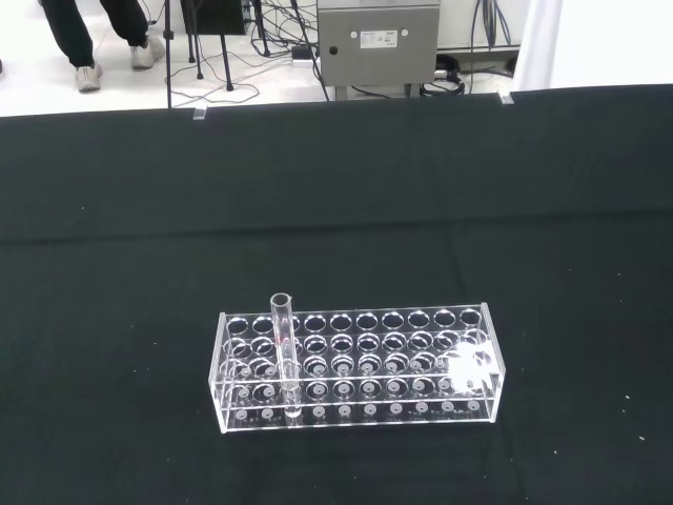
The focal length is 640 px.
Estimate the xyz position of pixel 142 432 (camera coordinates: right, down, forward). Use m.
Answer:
(-0.179, 0.163, 0.586)

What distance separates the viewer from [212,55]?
2.79 metres

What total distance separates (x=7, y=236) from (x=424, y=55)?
1499mm

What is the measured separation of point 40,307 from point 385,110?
1.950 ft

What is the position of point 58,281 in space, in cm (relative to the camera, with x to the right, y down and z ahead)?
(-32.3, 3.2, 74.4)

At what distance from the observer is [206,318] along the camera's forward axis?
2.275 feet

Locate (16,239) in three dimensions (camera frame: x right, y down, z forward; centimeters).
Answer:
(-40.1, -1.8, 80.5)

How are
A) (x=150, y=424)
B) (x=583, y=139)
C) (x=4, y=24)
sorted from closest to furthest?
(x=150, y=424) → (x=583, y=139) → (x=4, y=24)

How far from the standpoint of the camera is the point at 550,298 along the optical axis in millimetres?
704

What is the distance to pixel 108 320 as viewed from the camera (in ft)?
2.28

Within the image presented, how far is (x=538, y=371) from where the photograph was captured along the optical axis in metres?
0.63

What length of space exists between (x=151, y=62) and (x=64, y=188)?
6.404 feet

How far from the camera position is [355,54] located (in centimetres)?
199.2

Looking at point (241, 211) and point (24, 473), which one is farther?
point (241, 211)

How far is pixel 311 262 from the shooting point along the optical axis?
29.89 inches

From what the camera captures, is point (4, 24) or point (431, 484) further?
point (4, 24)

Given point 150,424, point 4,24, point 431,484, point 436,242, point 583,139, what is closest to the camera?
point 431,484

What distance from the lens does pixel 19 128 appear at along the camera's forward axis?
1.02 metres

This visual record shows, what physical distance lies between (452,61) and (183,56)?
1.17 m

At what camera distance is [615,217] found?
0.81 meters

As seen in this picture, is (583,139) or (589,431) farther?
(583,139)

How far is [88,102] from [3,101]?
1.136ft

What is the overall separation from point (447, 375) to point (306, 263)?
24.7 centimetres
